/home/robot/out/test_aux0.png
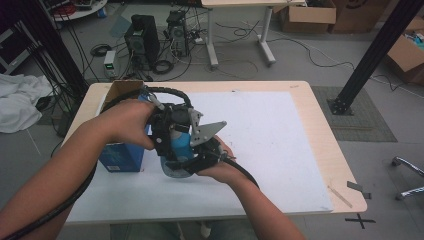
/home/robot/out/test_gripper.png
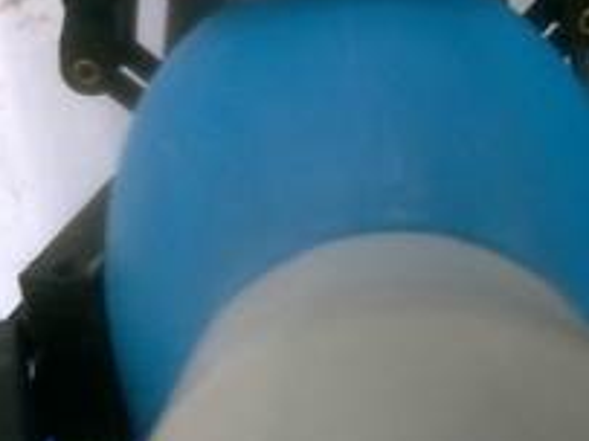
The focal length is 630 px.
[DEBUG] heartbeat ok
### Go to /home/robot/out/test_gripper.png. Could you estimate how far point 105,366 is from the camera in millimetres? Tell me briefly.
Depth: 80 millimetres.

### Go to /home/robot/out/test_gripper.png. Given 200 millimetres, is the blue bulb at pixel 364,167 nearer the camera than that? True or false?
true

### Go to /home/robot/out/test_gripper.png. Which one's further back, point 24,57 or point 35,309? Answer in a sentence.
That's point 24,57.

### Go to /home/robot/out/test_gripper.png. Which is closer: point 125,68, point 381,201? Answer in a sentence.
Point 381,201 is the nearer one.

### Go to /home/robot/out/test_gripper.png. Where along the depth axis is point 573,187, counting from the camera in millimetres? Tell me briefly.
Close to 69 millimetres.

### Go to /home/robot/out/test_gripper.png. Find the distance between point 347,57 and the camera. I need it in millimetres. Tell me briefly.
Maybe 69 millimetres.

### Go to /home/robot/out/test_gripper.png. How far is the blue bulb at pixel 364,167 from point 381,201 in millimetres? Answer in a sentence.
That's roughly 4 millimetres.

